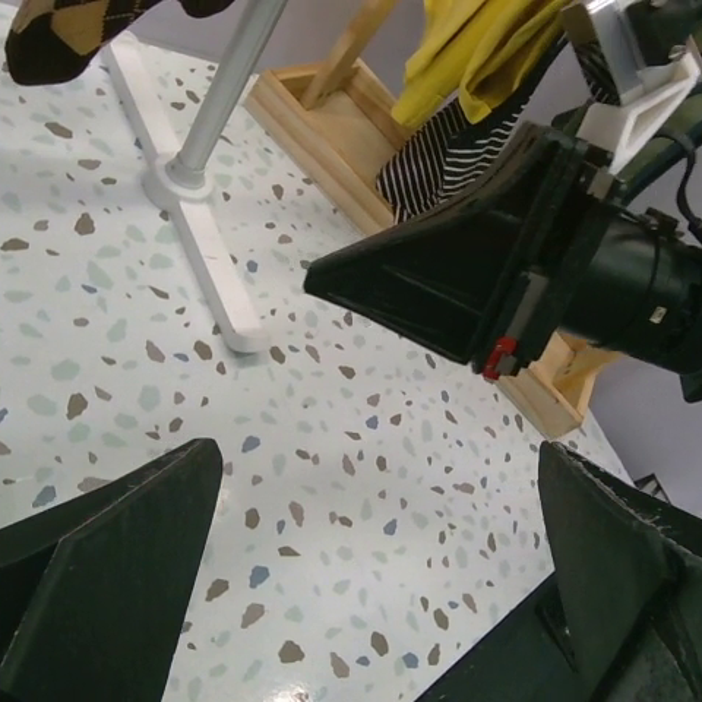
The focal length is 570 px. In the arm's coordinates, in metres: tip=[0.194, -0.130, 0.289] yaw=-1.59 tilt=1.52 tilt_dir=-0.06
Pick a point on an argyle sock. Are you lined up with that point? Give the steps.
Argyle sock: at (56, 35)
Going straight down, the gripper lands at: (85, 643)
Error right in the image ≈ -0.150 m
Error up in the image ≈ 0.300 m
Image right, in the arm's axes = (cos(yaw), sin(yaw)) = (cos(-1.59), sin(-1.59)) = (-0.019, -1.000)
Image up, in the arm's axes = (-sin(yaw), cos(yaw)) = (1.000, -0.019)
Move = error right · image right + error up · image up = -0.150 · (-0.019, -1.000) + 0.300 · (1.000, -0.019) = (0.303, 0.144) m
Target = tip + move = (0.194, -0.130) + (0.303, 0.144) = (0.497, 0.014) m
Distance to move = √(0.303² + 0.144²) = 0.335 m
Lined up (within 0.02 m)? 0.335 ≥ 0.02, so no
